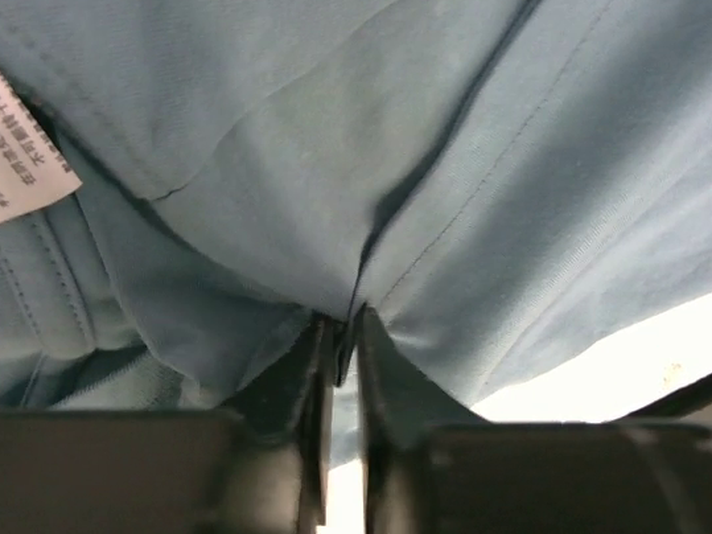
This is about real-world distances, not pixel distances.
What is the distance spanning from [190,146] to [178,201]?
0.01 meters

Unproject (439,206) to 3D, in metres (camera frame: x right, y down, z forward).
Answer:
(0.022, -0.016, 0.135)

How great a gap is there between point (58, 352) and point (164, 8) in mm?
76

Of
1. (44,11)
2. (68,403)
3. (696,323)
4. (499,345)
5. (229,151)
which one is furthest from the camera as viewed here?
(696,323)

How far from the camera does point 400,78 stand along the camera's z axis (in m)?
0.11

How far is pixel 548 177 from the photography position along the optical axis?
0.14 m

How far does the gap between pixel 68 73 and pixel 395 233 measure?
81 millimetres

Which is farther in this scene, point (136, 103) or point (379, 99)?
point (379, 99)

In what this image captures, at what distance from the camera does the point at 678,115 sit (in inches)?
4.93

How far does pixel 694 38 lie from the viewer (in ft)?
0.40

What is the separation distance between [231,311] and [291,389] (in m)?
0.04

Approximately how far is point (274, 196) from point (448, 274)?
0.06m

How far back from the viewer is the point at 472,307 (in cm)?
15.2

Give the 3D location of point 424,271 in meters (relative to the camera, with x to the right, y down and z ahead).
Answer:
(0.019, 0.001, 0.147)

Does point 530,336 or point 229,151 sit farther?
point 530,336

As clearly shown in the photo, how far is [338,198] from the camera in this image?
123 millimetres

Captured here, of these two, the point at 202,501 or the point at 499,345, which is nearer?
the point at 202,501

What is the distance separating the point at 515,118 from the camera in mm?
128

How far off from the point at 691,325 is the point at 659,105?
167 millimetres

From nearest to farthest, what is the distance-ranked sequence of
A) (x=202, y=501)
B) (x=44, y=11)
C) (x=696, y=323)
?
(x=202, y=501)
(x=44, y=11)
(x=696, y=323)

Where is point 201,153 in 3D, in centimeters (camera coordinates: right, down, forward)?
(-3.0, -2.2, 9.9)

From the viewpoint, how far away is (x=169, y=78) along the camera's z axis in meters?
0.09

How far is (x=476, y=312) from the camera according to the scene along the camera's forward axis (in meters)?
0.15
